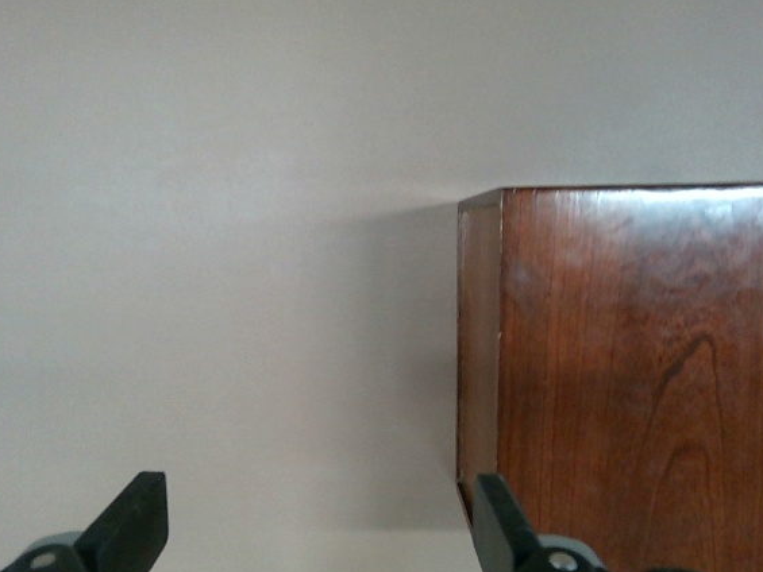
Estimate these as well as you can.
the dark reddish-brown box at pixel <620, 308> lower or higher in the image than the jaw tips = higher
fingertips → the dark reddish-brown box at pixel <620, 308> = 324 mm
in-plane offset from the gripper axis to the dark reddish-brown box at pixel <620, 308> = right by 215 mm; up by 38 mm
